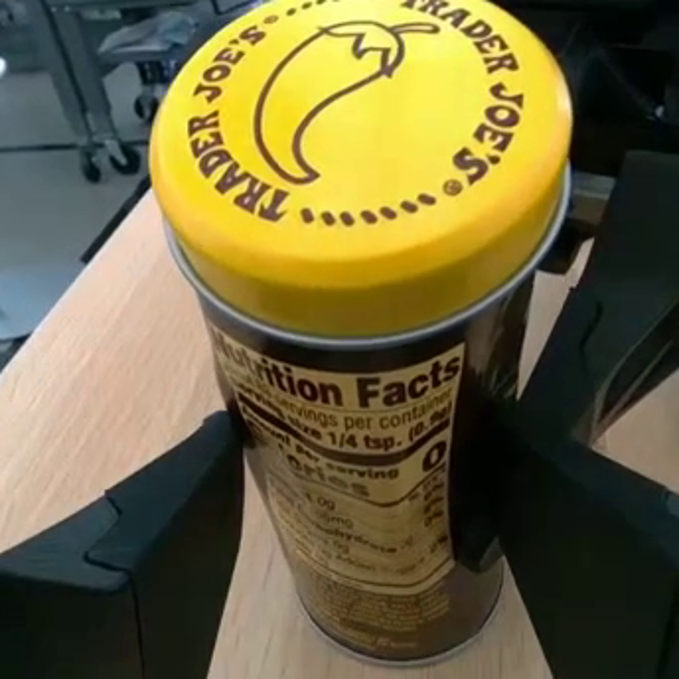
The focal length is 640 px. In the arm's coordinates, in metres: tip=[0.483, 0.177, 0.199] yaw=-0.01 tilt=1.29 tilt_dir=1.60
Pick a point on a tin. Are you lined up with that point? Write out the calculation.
Tin: pixel (358, 364)
Going straight down, the gripper lands at: (374, 442)
Error right in the picture ≈ 0.000 m
Error up in the picture ≈ -0.022 m (measured in the arm's xy plane; from this camera angle, the point appears above the landing spot)
Picture right, in the arm's axes = (cos(yaw), sin(yaw)) = (cos(-0.01), sin(-0.01)) = (1.000, -0.010)
Picture up, in the arm's axes = (-sin(yaw), cos(yaw)) = (0.010, 1.000)
Move = error right × picture right + error up × picture up = 0.000 × (1.000, -0.010) + (-0.022) × (0.010, 1.000) = (0.000, -0.022) m
New position = tip + move = (0.483, 0.177) + (0.000, -0.022) = (0.483, 0.155) m
Length of the move = √(0.000² + (-0.022)²) = 0.022 m
Lined up (within 0.02 m)? 0.022 ≥ 0.02, so no
